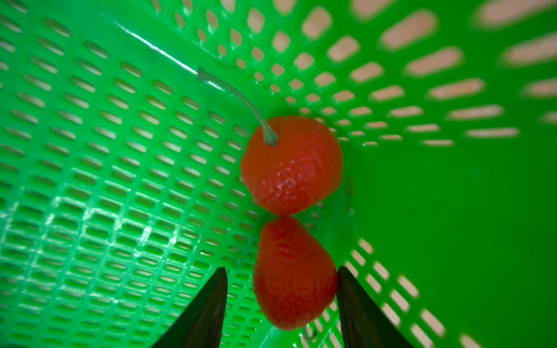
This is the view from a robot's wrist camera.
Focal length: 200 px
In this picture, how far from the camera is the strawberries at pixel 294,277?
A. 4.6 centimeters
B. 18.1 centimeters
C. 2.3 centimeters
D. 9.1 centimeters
D.

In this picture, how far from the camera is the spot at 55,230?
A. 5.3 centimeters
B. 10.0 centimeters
B.

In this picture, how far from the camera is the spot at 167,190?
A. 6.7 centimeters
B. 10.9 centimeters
B.

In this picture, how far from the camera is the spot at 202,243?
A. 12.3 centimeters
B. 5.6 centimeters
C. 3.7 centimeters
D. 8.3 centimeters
A.

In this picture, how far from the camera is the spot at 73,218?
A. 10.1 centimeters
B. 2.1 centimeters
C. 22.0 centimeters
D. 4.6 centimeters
A.

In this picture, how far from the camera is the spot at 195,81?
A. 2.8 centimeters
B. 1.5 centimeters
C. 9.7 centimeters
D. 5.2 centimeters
C.

